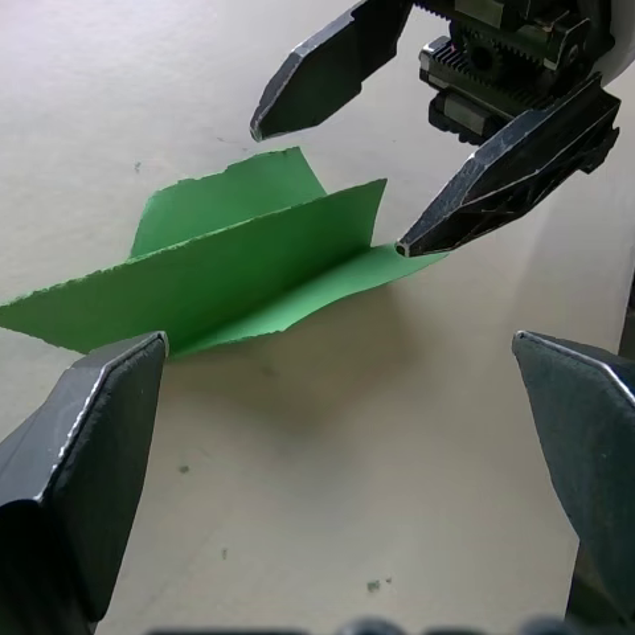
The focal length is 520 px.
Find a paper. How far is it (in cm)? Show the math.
Pixel: (244, 250)
Opposite edges: (42, 338), (383, 189)
Apparent size = sqrt((383 - 42)**2 + (338 - 189)**2) = 372 px
True size ~ 11.9 cm
Depth = focal length * true size / apparent size = 520 * 11.9 / 372 = 16.6 cm
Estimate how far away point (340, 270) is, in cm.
19.5
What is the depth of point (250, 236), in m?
0.155
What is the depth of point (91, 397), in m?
0.070
